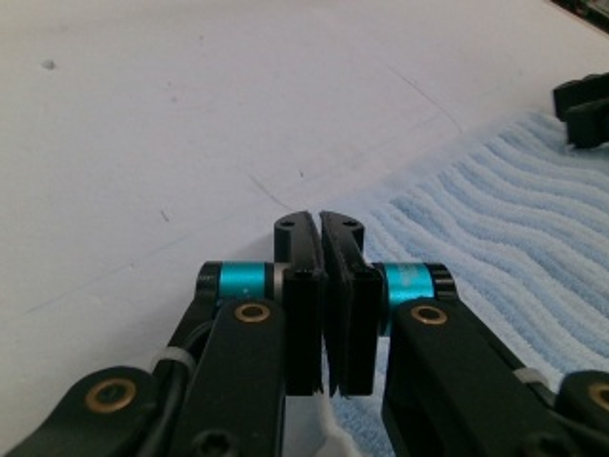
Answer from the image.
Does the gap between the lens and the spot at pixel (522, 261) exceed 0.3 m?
no
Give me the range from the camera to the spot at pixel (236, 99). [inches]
roughly 8.2 in
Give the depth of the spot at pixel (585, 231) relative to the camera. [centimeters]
roughly 22.0 cm
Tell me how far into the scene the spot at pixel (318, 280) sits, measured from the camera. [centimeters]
roughly 7.7 cm
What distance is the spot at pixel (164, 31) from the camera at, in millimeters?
roughly 229 mm
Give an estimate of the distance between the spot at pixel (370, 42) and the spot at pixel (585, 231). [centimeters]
roughly 18.0 cm
